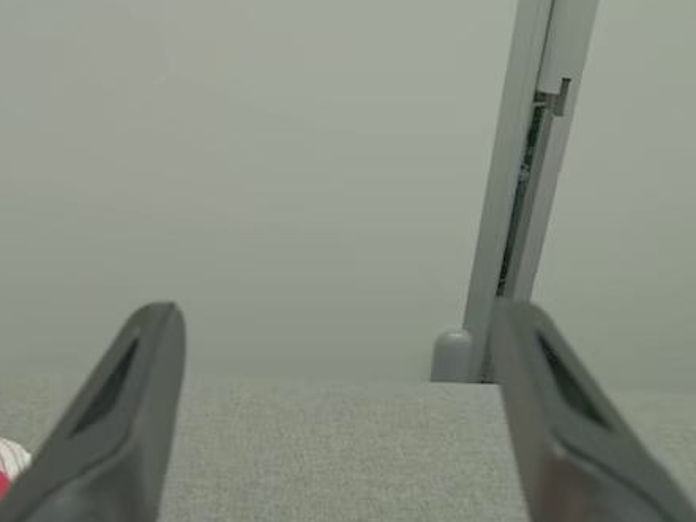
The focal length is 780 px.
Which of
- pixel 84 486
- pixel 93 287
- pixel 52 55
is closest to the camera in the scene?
pixel 84 486

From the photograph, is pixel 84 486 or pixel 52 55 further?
pixel 52 55

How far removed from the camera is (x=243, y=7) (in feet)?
2.087

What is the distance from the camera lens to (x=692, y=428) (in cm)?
42.6

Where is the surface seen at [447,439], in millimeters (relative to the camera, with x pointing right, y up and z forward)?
(49, -88, 390)

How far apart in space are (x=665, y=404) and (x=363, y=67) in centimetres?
36.7

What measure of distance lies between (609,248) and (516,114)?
0.549ft

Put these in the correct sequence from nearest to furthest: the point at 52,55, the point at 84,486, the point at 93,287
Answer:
the point at 84,486, the point at 52,55, the point at 93,287

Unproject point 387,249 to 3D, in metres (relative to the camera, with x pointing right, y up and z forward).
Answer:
(0.038, 0.010, 0.734)

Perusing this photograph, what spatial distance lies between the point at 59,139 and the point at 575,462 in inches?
26.01

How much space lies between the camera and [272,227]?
71.7cm

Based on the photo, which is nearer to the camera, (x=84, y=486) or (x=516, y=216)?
(x=84, y=486)

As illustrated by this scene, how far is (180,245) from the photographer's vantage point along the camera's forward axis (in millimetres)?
716

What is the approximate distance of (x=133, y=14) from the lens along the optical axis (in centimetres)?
63.1

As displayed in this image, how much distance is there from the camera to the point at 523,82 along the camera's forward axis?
2.242 ft

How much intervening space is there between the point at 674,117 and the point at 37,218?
0.586 m

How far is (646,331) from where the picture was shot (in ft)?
2.592

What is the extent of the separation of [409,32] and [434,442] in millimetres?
392

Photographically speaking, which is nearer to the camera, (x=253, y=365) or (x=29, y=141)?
(x=29, y=141)

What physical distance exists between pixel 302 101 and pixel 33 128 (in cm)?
23.1

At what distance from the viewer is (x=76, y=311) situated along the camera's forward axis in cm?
73.4

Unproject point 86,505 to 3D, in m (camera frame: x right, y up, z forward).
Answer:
(-0.025, -0.024, 0.076)

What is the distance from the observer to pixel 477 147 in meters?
0.702
